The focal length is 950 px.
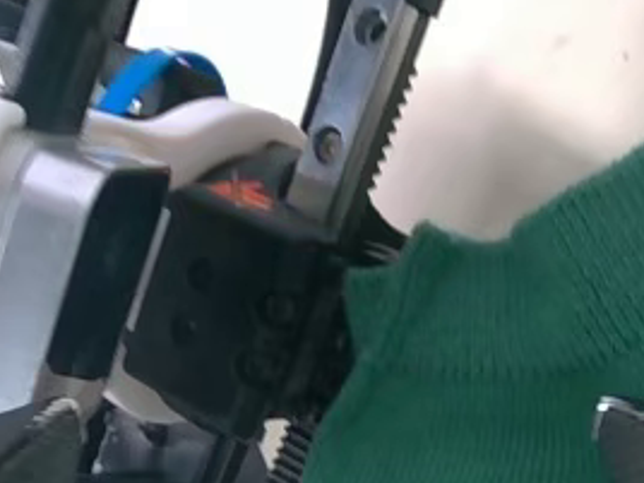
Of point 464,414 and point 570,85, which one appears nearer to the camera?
point 464,414

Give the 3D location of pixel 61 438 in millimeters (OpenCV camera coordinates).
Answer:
(-27, 20, 92)

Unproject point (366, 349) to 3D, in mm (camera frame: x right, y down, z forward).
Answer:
(7, 17, 147)

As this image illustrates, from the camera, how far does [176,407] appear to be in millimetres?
159

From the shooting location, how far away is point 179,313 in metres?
0.158

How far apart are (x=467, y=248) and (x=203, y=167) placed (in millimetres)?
54

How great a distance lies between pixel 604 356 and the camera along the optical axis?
5.21 inches

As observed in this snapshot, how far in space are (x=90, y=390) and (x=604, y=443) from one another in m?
0.074

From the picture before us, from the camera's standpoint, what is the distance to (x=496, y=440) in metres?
0.137

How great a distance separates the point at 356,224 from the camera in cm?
16.3

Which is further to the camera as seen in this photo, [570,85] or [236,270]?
[570,85]

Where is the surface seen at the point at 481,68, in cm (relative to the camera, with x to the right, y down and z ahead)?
(3.8, -4.1, 23.6)

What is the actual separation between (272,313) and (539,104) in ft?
0.304

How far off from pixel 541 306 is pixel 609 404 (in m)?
0.030

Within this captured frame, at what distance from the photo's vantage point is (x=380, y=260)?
0.162 metres

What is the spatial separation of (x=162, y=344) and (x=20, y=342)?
52 mm

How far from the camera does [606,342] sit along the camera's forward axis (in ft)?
0.434

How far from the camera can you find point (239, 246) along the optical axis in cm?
15.3

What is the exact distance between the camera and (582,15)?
20.8 cm
